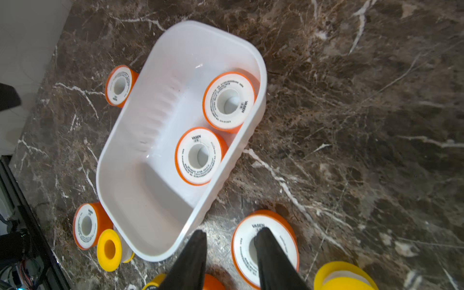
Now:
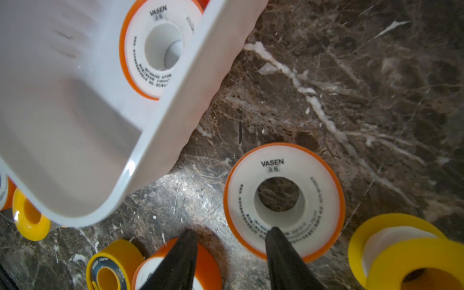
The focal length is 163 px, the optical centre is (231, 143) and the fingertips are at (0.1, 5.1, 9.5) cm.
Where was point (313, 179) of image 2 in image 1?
[281, 237]
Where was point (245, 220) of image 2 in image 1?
[244, 262]
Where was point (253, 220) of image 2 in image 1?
[249, 261]
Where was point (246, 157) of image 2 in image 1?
[244, 221]
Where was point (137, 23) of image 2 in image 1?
[185, 142]
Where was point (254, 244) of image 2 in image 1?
[251, 279]
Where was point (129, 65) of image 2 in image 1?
[179, 164]
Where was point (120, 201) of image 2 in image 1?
[177, 248]
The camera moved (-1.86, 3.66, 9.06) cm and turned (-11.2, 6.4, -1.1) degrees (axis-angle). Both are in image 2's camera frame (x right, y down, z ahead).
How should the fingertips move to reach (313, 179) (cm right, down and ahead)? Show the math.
Same point in image 1: (281, 237)
Lens distortion: small
Without the rotation = (281, 237) rotated by (11.2, -6.4, 1.1) degrees = (257, 197)
Shift in x = 257 - 313 = -56 px
Pixels from centre = 257 - 231 = 26 px
Depth = (focal length × move right - pixels from centre × move ahead) / shift = (163 × (-1.86) - 26 × 9.06) / (-56) = (-303.18 - 235.56) / (-56) = -538.74 / (-56) = 9.6 cm
Right of the camera ≈ 4.9 cm
Down from the camera ≈ 1.9 cm
Offset = (right, down, depth) - fingertips = (4.9, 1.9, 9.6) - (0.1, 5.1, 9.5) = (4.8, -3.2, 0.1) cm
Between the fingers? no
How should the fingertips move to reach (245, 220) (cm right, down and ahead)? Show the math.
Same point in image 1: (244, 262)
Lens distortion: small
Without the rotation = (244, 262) rotated by (11.2, -6.4, 1.1) degrees = (224, 219)
Shift in x = 224 - 245 = -21 px
Pixels from centre = 224 - 231 = -7 px
Depth = (focal length × move right - pixels from centre × move ahead) / shift = (163 × (-1.86) - (-7) × 9.06) / (-21) = (-303.18 - (-63.42)) / (-21) = -239.76 / (-21) = 11.4 cm
Right of the camera ≈ 1.0 cm
Down from the camera ≈ 5.0 cm
Offset = (right, down, depth) - fingertips = (1.0, 5.0, 11.4) - (0.1, 5.1, 9.5) = (0.9, -0.1, 1.9) cm
Between the fingers? no
